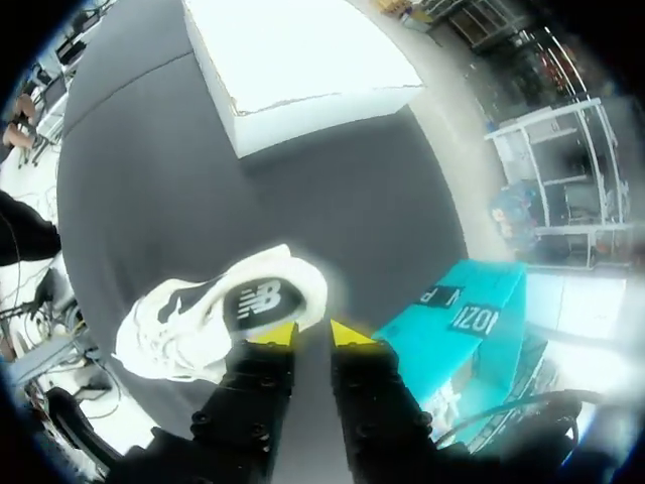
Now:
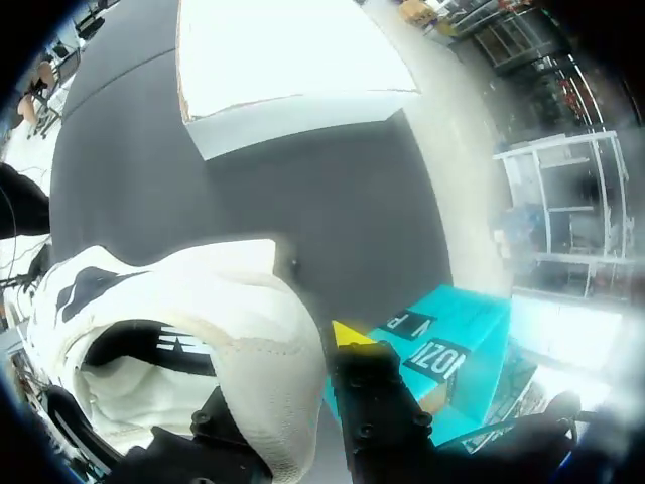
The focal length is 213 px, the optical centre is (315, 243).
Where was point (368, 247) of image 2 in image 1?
[396, 230]
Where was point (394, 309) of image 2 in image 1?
[423, 287]
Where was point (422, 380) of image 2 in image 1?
[466, 341]
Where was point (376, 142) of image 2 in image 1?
[390, 135]
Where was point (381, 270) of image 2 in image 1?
[410, 250]
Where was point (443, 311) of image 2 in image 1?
[469, 279]
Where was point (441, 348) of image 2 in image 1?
[477, 310]
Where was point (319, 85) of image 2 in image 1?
[349, 84]
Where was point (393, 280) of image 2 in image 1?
[420, 259]
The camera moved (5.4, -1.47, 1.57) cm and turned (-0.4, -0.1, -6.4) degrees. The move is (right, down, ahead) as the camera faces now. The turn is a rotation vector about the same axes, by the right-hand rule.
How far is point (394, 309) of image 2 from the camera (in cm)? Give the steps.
Same point in image 1: (423, 287)
Lens distortion: too large to triangulate
Depth ≈ 32.1 cm
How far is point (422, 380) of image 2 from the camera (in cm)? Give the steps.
Same point in image 1: (466, 341)
Lens distortion: too large to triangulate
Depth ≈ 16.8 cm
